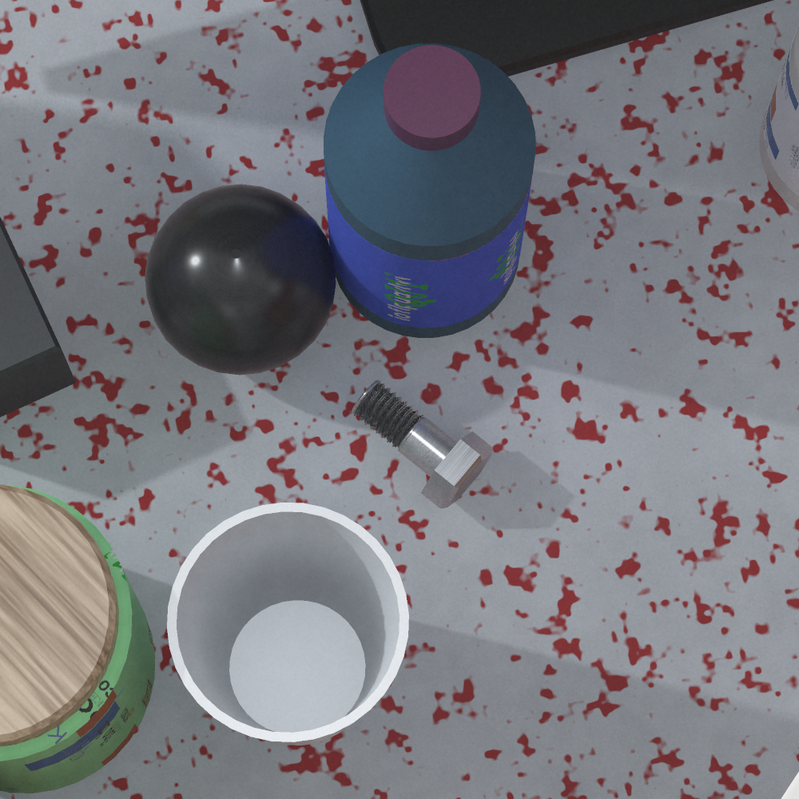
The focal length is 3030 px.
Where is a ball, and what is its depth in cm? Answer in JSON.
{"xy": [240, 280], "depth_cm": 102.7}
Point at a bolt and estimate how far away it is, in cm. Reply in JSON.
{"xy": [424, 444], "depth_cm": 106.1}
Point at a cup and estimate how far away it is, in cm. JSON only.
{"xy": [288, 622], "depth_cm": 106.3}
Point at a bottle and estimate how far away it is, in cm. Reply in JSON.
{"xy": [427, 188], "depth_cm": 95.7}
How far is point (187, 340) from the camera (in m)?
1.043
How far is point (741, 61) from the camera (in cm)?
111.5
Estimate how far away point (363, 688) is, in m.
1.047
